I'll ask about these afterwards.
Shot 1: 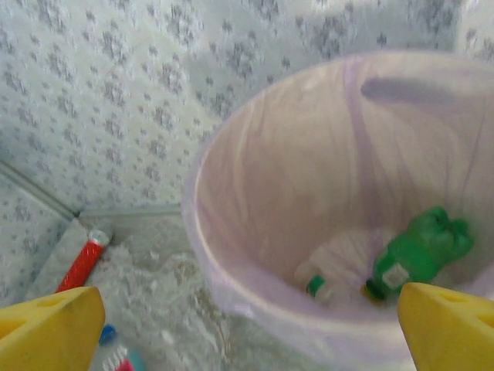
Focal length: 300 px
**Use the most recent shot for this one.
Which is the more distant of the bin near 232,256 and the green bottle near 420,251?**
green bottle

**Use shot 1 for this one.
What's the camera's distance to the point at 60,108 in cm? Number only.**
54.5

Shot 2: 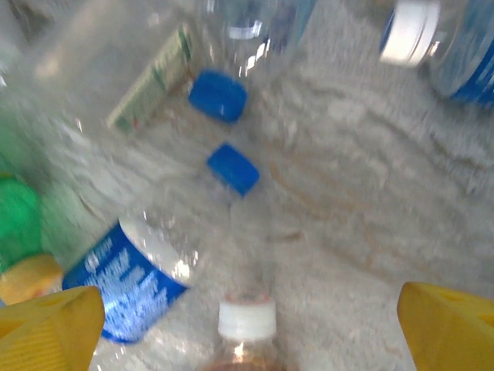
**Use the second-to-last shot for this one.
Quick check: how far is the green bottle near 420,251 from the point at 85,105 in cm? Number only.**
56.1

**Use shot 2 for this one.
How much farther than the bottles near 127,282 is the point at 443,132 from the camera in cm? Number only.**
4.5

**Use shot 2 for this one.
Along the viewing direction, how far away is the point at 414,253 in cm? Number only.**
18.0

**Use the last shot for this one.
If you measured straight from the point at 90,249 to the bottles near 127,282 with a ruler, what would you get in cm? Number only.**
2.9

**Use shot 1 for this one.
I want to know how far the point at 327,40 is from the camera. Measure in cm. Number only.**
36.0

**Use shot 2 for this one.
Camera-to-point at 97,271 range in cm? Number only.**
14.5

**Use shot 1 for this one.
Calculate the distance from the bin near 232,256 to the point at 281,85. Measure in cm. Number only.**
19.3

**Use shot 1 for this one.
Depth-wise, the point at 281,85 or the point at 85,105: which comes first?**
point at 281,85

